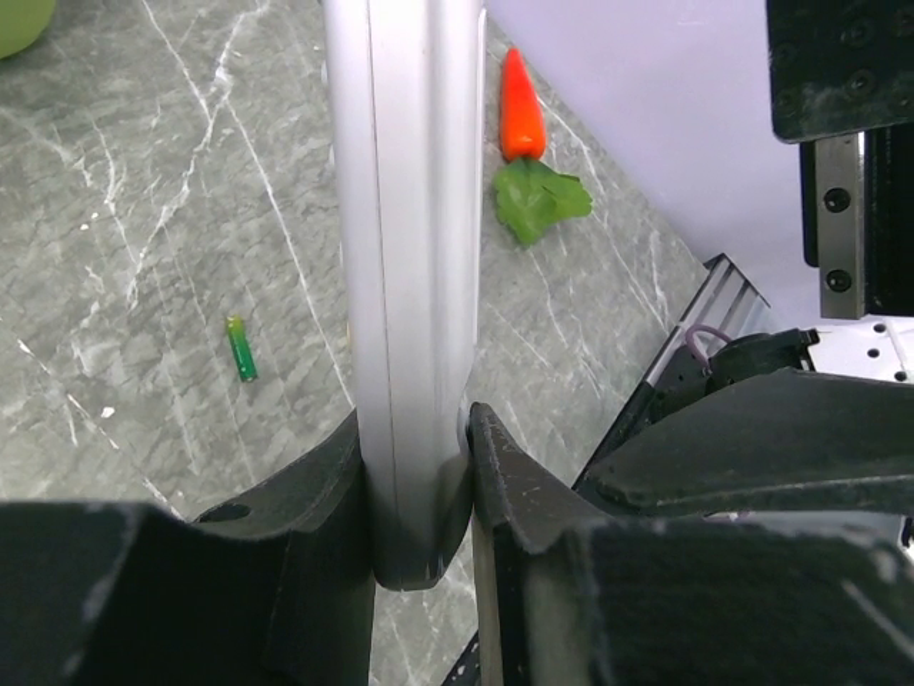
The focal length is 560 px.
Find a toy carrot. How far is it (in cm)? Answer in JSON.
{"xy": [521, 117], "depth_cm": 55.7}
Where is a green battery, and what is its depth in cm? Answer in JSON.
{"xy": [243, 356], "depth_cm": 35.4}
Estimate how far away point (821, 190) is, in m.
0.137
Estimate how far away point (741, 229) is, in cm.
67.3
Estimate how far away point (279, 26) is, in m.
0.491
